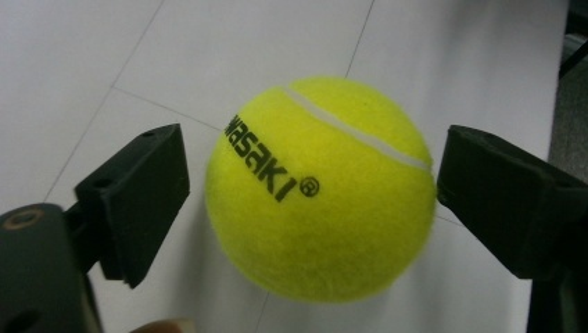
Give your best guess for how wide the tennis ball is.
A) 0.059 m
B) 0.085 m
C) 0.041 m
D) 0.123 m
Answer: A)
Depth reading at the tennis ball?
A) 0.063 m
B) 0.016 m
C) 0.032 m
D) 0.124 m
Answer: A)
